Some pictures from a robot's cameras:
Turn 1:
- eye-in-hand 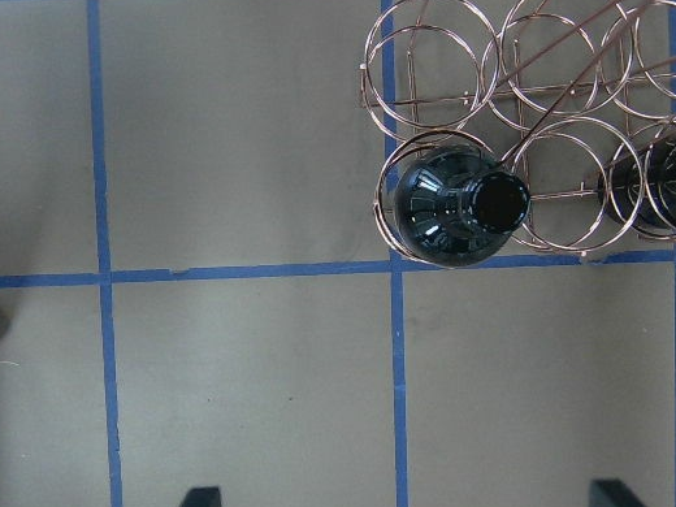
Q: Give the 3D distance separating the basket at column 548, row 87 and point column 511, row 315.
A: Roughly 7.5 in.
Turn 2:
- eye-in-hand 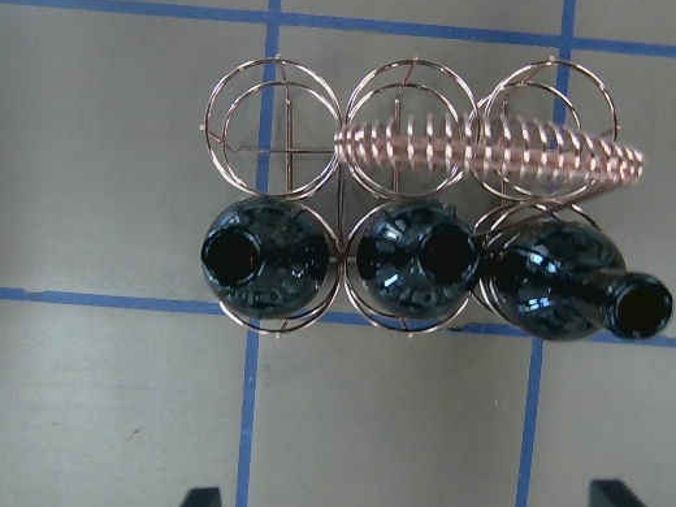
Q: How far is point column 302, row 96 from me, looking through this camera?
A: Roughly 19.3 in.
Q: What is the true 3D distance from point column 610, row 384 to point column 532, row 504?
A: Roughly 4.8 in.
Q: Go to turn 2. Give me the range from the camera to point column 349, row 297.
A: Roughly 19.5 in.
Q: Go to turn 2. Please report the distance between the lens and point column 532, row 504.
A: Roughly 19.8 in.
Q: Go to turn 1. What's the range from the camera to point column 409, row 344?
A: Roughly 19.8 in.
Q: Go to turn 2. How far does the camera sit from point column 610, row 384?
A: Roughly 19.5 in.
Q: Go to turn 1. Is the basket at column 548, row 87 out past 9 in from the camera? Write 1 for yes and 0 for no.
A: 1
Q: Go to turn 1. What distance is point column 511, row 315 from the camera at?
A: Roughly 19.6 in.
